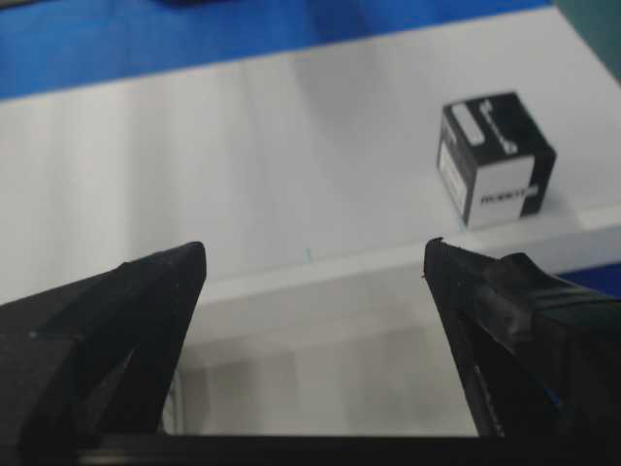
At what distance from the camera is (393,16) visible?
0.684m

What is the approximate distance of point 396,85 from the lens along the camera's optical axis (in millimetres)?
484

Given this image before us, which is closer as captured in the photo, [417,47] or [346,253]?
[346,253]

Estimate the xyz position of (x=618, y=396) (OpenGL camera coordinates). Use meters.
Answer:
(0.039, -0.020, -0.080)

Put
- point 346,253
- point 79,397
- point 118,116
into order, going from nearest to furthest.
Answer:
point 79,397
point 346,253
point 118,116

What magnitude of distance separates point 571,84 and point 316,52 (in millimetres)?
199

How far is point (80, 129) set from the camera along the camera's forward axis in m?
0.486

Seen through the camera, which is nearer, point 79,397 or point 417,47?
point 79,397

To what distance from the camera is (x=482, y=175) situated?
1.165 ft

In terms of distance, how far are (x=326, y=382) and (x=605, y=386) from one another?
0.341 meters

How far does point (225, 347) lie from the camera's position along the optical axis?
42.2cm

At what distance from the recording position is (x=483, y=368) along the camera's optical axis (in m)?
0.127

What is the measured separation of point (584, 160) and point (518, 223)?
0.075m

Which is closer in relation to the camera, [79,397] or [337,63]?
[79,397]

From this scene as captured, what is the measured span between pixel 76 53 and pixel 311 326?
1.482 ft

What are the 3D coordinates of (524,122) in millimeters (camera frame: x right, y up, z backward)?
(127, 70, -369)

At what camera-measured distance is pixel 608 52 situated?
0.598 m

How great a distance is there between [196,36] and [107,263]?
14.74 inches

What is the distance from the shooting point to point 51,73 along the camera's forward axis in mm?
668

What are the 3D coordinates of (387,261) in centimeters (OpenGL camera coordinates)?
(4.9, -1.2, -38.2)

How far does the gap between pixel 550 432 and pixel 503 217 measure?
0.289m

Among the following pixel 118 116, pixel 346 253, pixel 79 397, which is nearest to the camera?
pixel 79 397

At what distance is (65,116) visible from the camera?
49.7 cm
